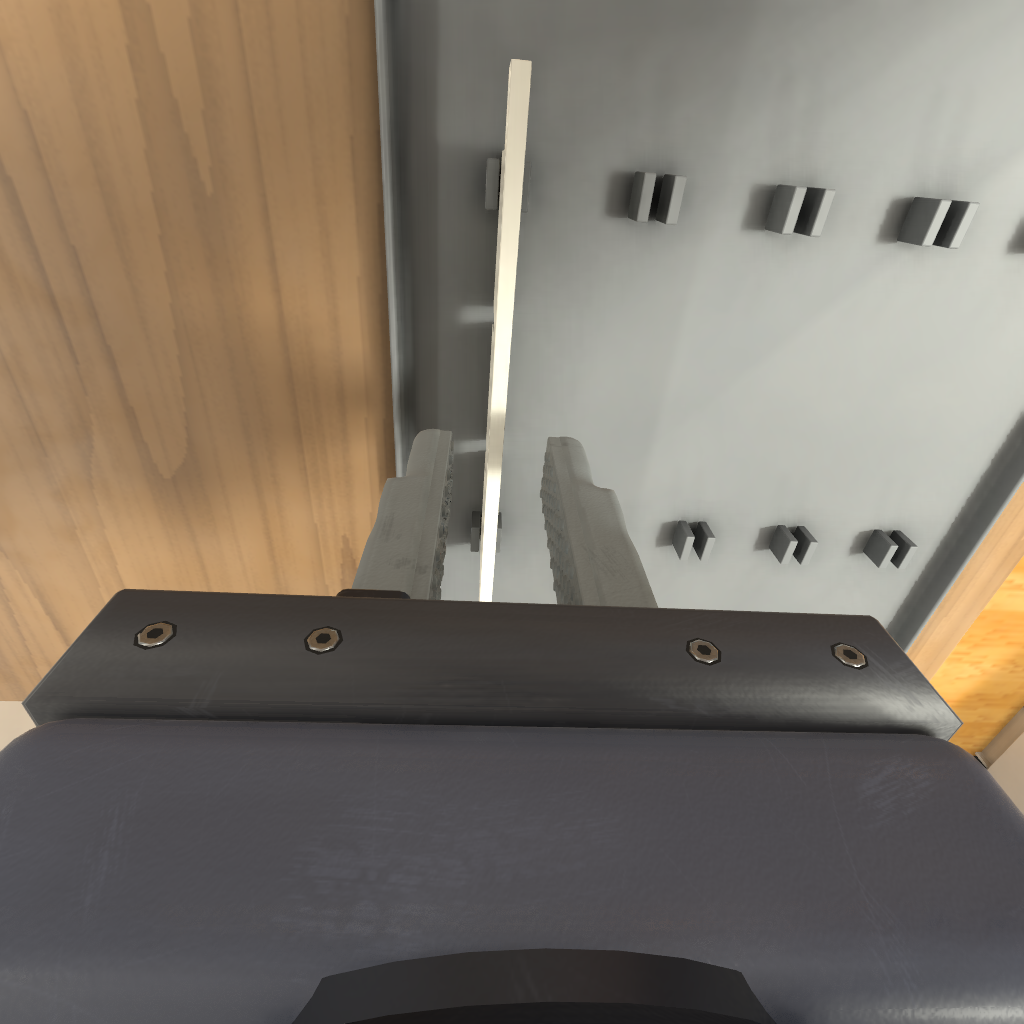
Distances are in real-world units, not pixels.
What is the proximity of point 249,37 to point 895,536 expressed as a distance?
0.329m

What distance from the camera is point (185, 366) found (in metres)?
0.218

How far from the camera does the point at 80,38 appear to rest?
6.43 inches

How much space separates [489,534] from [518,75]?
135mm

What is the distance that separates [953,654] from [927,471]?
1.673 meters

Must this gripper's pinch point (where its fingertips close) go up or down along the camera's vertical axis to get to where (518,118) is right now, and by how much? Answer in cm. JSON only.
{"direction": "up", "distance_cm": 8.2}

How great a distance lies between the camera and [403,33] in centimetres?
16.2

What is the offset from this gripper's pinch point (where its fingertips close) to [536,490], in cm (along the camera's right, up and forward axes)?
(1.6, -0.5, 8.8)

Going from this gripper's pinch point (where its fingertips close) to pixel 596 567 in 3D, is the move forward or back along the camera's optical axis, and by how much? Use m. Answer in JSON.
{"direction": "back", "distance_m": 0.056}

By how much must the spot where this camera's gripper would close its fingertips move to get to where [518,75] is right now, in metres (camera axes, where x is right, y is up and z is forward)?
(0.006, 0.089, -0.034)

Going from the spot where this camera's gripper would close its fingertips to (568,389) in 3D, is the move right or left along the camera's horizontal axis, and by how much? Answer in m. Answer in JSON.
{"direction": "right", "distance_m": 0.028}

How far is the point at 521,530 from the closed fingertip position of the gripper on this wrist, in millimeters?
103

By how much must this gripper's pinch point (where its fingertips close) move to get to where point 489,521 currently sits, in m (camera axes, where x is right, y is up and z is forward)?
(-0.004, -0.018, 0.036)

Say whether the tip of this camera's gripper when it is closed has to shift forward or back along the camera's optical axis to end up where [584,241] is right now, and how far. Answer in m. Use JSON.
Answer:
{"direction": "forward", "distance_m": 0.032}

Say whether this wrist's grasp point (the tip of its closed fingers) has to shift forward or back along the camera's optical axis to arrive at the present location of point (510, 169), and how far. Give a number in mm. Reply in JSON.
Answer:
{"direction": "back", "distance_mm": 24}

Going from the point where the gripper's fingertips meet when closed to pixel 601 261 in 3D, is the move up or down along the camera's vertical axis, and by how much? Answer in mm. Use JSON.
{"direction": "up", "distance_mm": 77}

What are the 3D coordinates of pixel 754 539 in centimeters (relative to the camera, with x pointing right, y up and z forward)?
(12.1, -1.4, 27.1)

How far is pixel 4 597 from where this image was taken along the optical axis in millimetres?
281

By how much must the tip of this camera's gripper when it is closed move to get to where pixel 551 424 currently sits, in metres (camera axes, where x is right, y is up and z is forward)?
(0.021, 0.023, 0.070)

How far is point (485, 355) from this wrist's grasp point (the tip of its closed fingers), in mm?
71
